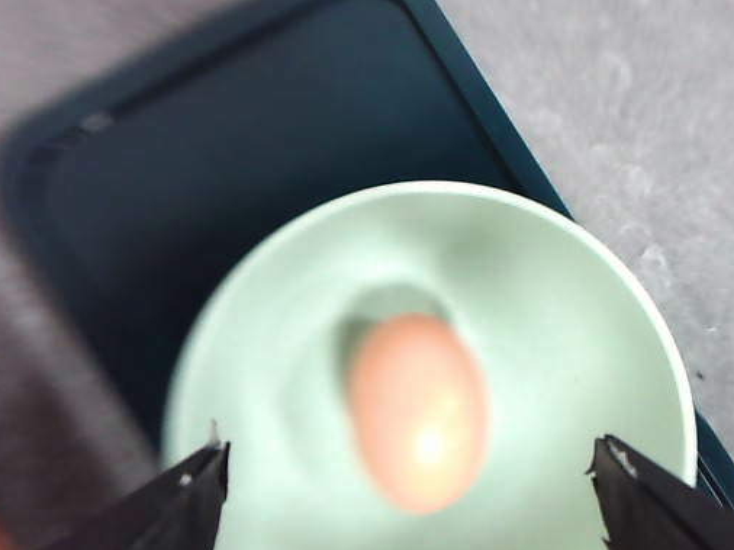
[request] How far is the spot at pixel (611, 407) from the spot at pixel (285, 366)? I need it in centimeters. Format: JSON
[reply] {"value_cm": 11}
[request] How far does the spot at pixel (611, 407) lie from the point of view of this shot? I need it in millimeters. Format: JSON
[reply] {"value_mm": 201}
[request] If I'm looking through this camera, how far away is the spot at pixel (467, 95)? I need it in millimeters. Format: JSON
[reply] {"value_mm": 241}
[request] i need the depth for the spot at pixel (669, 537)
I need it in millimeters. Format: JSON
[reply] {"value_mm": 92}
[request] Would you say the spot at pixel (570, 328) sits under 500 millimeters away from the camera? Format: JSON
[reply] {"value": true}
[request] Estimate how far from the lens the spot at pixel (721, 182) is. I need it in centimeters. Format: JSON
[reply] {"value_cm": 25}
